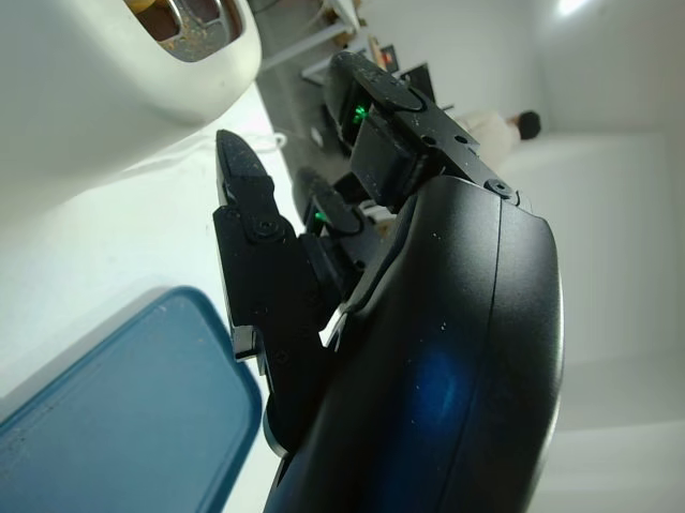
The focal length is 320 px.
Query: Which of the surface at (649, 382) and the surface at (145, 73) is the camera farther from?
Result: the surface at (649, 382)
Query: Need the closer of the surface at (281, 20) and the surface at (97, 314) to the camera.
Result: the surface at (97, 314)
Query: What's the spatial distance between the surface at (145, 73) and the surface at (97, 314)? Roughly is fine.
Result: approx. 183 millimetres
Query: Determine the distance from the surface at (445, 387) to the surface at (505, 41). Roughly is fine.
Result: approx. 3741 millimetres
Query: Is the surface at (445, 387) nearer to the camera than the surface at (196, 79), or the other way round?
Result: the surface at (445, 387)
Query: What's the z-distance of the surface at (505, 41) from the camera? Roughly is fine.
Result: approx. 2889 millimetres
